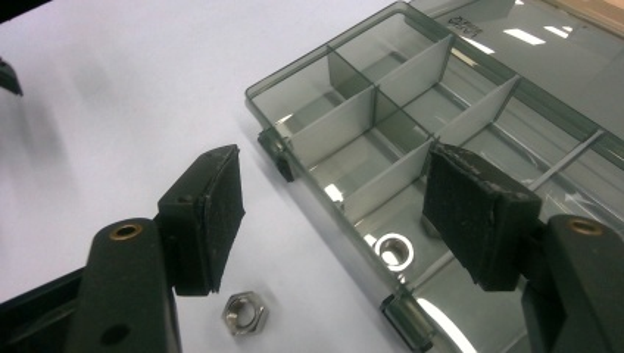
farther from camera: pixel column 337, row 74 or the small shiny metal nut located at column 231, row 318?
pixel column 337, row 74
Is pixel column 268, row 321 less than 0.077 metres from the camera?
no
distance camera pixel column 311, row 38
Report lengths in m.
0.276 metres
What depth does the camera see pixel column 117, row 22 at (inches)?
12.8 inches
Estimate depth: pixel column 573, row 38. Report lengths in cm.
23.9 centimetres
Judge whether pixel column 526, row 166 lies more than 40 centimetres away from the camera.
no
